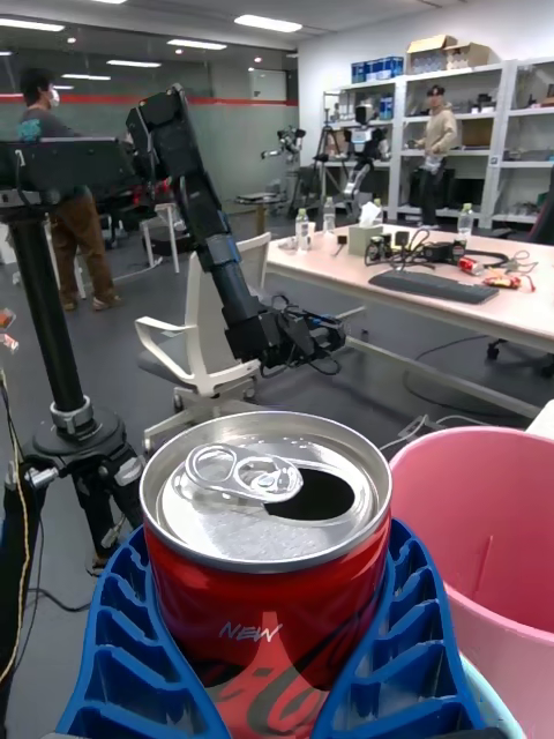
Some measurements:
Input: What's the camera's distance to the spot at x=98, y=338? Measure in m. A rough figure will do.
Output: 3.39 metres
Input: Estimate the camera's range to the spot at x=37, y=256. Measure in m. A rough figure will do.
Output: 0.44 metres
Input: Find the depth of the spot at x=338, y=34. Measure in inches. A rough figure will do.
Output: 264 inches
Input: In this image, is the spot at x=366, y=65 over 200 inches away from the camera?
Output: yes
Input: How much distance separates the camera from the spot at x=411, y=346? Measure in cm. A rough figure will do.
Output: 296 centimetres
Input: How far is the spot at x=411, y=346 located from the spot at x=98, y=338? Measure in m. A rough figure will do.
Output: 2.26 metres
